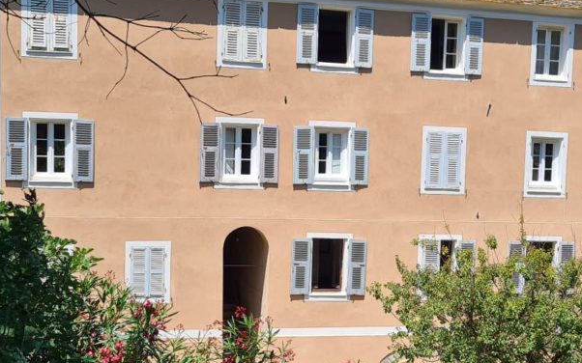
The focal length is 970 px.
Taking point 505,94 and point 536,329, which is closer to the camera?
point 536,329

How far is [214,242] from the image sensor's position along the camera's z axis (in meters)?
21.2

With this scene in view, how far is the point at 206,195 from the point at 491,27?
7.61 meters

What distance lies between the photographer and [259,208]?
70.0 feet

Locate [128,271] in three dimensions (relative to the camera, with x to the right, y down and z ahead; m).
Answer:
(-3.38, 1.89, 20.64)

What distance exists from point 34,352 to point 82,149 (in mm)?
15203

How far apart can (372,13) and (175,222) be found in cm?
635

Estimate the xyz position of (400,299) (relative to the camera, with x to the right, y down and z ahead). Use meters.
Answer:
(1.78, 1.92, 15.66)

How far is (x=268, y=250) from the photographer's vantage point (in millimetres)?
21352

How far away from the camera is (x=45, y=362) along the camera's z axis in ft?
18.9

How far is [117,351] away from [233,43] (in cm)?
1461

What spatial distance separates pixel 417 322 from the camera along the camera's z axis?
1429 centimetres

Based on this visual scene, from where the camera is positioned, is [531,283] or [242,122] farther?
[242,122]

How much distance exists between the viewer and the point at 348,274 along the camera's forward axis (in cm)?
2155

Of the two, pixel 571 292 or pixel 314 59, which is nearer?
pixel 571 292

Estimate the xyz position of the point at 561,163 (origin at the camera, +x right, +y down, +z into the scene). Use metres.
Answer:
(6.39, -0.43, 22.62)

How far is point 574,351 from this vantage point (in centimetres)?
1218

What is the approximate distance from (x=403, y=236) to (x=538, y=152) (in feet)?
13.1

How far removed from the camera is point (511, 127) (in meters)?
22.4

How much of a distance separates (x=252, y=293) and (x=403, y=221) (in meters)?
3.86

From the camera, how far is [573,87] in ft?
74.7
